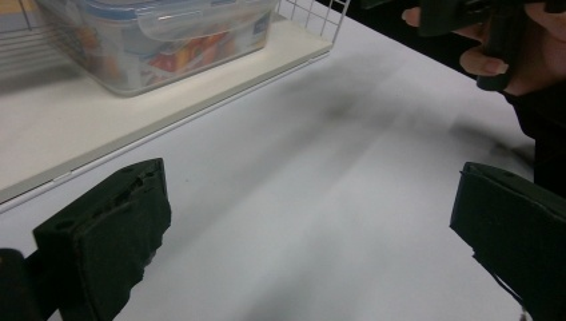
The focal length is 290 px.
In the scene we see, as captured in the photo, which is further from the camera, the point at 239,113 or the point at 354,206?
the point at 239,113

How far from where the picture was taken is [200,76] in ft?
0.865

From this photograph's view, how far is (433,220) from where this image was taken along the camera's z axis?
225 mm

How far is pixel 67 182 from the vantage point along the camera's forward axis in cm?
17.5

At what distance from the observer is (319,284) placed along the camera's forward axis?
0.551 feet

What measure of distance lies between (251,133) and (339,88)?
0.142 meters

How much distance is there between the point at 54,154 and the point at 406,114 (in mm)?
327

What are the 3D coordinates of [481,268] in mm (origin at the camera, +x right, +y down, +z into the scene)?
(141, 77, 203)

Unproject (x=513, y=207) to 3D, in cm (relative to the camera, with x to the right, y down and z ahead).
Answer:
(5.6, 1.2, 6.9)

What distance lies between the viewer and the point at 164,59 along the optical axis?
220 mm

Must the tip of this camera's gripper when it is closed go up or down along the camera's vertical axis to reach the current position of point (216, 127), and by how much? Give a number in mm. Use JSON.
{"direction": "up", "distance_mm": 34}

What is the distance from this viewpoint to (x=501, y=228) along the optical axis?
0.072 meters

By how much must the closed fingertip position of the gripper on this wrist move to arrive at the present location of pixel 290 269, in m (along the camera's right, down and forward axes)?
(-0.006, 0.058, 0.058)

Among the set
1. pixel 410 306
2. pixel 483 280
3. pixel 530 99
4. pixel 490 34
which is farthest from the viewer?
pixel 530 99

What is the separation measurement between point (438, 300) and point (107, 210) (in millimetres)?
194

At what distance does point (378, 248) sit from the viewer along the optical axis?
0.195m

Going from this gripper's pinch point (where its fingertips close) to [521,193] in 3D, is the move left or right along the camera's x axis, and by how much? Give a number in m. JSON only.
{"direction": "right", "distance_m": 0.046}

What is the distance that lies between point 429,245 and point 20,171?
26.1 cm

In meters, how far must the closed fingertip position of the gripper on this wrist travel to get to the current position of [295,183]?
0.107

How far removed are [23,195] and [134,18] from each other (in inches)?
4.81

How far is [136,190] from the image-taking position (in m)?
0.070

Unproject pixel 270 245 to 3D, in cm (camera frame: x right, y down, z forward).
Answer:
(-0.7, 5.3, 17.8)

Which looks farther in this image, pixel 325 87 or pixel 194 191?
pixel 325 87

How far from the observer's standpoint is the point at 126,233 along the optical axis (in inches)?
2.57

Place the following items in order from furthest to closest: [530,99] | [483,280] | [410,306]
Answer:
[530,99]
[483,280]
[410,306]

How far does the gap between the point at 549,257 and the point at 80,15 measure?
0.244 m

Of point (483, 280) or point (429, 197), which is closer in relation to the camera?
point (483, 280)
